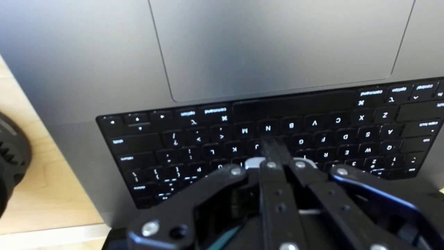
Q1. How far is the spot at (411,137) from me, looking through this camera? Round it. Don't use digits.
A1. twenty-two centimetres

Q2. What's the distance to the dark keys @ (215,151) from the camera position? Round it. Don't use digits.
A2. twenty-two centimetres

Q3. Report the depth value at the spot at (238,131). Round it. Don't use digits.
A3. twenty-one centimetres

